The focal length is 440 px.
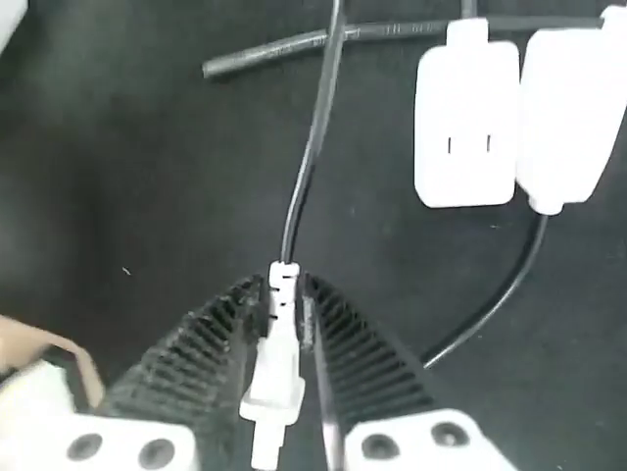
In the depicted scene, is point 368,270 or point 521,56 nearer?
point 521,56

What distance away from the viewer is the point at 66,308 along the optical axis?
0.200 meters

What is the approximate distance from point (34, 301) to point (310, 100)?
0.496ft

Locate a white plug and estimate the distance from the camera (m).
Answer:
[275,368], 0.124 m

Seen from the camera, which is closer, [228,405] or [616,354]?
[228,405]

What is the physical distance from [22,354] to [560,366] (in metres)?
0.245

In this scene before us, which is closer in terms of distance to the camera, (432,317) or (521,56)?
(521,56)

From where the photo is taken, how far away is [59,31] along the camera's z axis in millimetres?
156

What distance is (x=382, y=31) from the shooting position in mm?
150

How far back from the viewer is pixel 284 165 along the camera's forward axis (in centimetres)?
16.9

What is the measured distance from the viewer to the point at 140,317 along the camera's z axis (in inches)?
7.84

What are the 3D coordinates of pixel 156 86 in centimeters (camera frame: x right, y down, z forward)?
(-5.5, -5.1, 16.1)

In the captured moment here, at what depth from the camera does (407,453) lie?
2.85 inches

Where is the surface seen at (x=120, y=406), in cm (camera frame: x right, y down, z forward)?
(-3.4, 3.3, 8.3)

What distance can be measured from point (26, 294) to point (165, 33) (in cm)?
13.0

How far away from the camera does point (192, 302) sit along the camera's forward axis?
19.5cm

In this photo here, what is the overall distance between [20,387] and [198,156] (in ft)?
0.459

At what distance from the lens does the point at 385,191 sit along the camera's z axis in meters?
0.170
